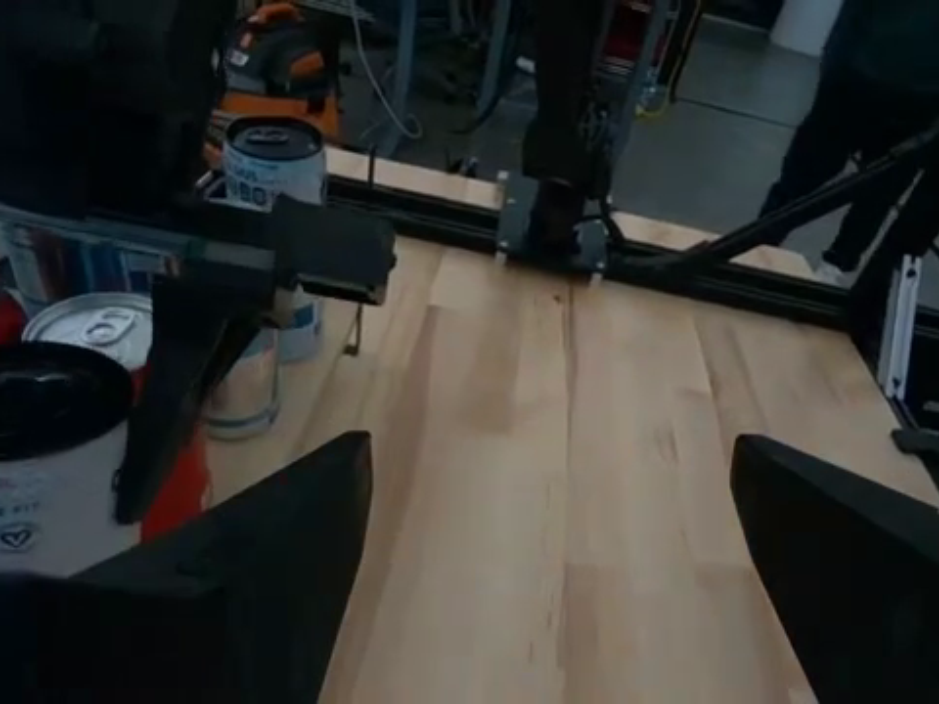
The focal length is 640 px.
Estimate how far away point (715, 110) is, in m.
4.28
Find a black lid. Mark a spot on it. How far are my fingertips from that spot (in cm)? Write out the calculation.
Where the fingertips would meet: at (570, 469), depth ≈ 11.0 cm
Black lid: at (268, 137), depth ≈ 35.7 cm
Forward = object depth - fingertip depth = 35.7 - 11.0 = 24.7 cm
Right of the fingertips ≈ -14.7 cm
Down from the fingertips ≈ -14.4 cm
Straight-line distance = √(forward² + right² + down²) = √(24.7² + (-14.7)² + (-14.4)²) = 32.1 cm
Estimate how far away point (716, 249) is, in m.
0.69
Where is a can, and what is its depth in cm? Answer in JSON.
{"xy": [0, 482], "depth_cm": 16.1}
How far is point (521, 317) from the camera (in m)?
0.62
